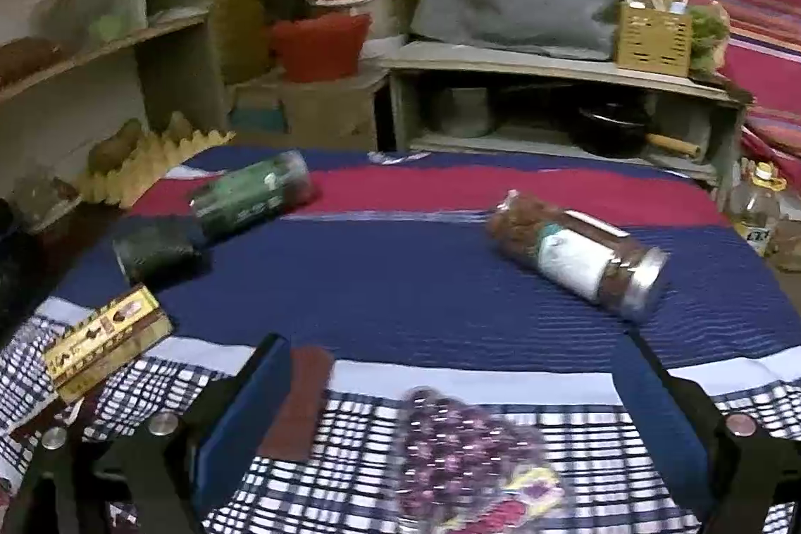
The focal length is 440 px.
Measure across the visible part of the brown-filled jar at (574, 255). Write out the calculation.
Actual size ≈ 5.5 cm
Edge pixels: (561, 284), (592, 218)
Size in the image = sqrt((592 - 561)^2 + (284 - 218)^2) = 73 px
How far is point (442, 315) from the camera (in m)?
0.311
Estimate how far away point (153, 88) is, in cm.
79.8
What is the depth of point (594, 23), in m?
0.776
